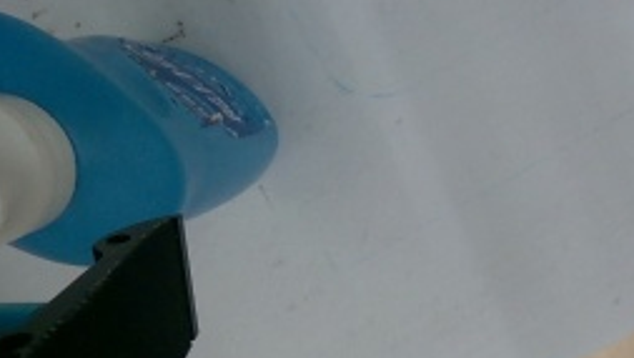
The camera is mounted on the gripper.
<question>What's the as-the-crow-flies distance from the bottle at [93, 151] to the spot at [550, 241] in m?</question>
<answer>About 0.25 meters.</answer>
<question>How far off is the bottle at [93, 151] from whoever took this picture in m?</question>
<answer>About 0.14 meters.</answer>
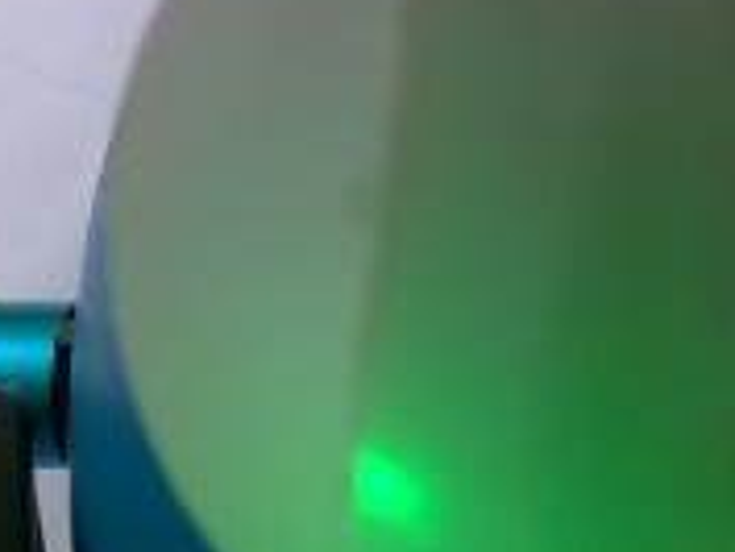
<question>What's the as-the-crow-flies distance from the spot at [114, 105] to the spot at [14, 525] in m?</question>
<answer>About 0.18 meters.</answer>
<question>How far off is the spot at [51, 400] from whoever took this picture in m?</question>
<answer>About 0.09 meters.</answer>
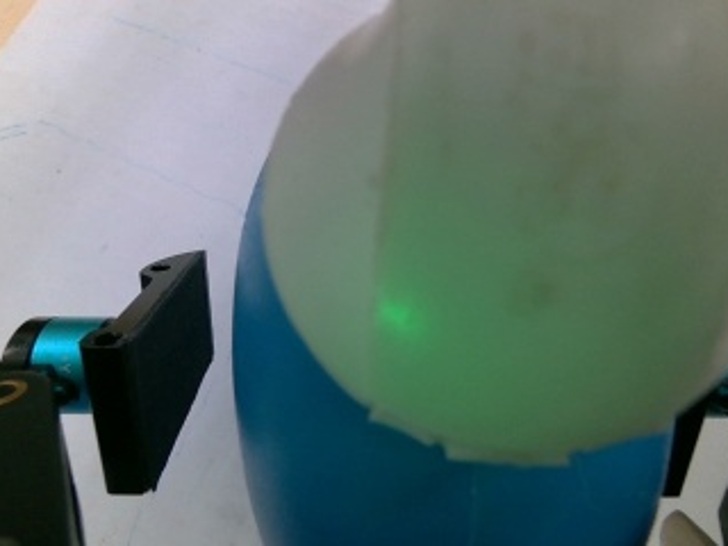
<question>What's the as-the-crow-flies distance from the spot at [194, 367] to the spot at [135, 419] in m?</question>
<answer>About 0.03 meters.</answer>
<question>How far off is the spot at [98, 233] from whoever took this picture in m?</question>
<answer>About 0.23 meters.</answer>
